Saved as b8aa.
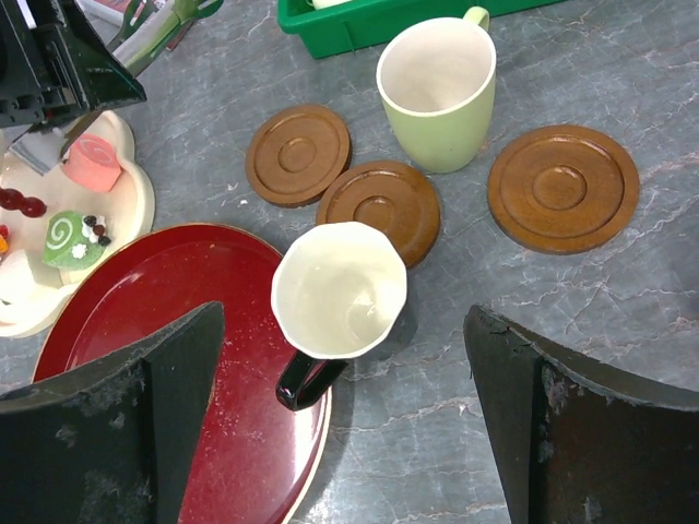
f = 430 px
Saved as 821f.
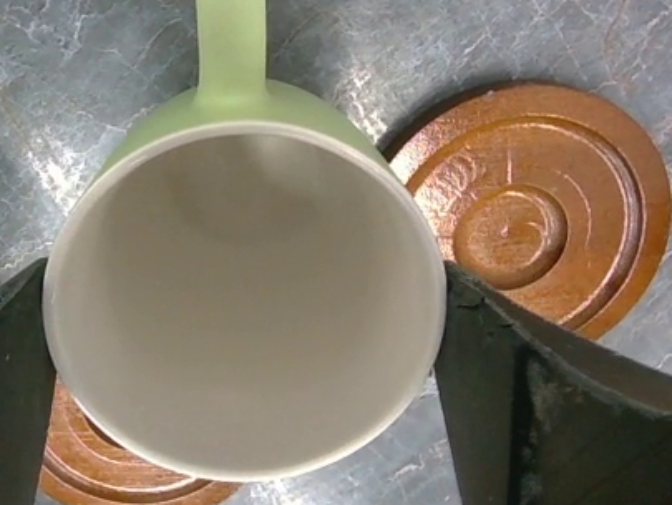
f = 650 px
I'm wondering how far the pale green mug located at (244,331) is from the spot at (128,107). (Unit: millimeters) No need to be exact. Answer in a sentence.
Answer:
The real-world distance between the spot at (128,107) and the pale green mug located at (244,331) is approximately 88 millimetres.
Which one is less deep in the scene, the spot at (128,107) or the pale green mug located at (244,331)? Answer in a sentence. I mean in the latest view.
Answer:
Of the spot at (128,107) and the pale green mug located at (244,331), nearest the camera position is the pale green mug located at (244,331).
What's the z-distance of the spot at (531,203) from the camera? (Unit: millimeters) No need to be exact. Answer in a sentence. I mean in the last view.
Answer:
The depth of the spot at (531,203) is 235 millimetres.
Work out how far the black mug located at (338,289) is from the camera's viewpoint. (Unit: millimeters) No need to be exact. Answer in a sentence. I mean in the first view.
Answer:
The camera sees the black mug located at (338,289) at a depth of 306 millimetres.
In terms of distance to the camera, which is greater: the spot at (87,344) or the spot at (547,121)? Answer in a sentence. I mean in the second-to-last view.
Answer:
Of the spot at (87,344) and the spot at (547,121), the one with the larger depth is the spot at (87,344).
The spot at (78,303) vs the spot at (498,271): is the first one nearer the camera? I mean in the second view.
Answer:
yes
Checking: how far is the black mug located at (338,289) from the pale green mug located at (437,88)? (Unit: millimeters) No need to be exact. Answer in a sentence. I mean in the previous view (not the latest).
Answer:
The black mug located at (338,289) and the pale green mug located at (437,88) sit about 191 millimetres from each other.
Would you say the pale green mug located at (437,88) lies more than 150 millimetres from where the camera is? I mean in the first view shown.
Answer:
yes
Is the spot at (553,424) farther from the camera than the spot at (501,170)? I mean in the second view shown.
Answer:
no
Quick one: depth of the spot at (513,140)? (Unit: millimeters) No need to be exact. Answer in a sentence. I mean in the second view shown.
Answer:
The spot at (513,140) appears at a camera distance of 221 millimetres.
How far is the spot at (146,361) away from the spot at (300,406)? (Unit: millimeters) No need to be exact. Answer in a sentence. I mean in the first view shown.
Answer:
Taking depth into account, the spot at (146,361) and the spot at (300,406) are 183 millimetres apart.
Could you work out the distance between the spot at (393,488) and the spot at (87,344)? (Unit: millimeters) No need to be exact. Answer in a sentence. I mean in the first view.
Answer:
The Euclidean distance from the spot at (393,488) to the spot at (87,344) measures 328 millimetres.
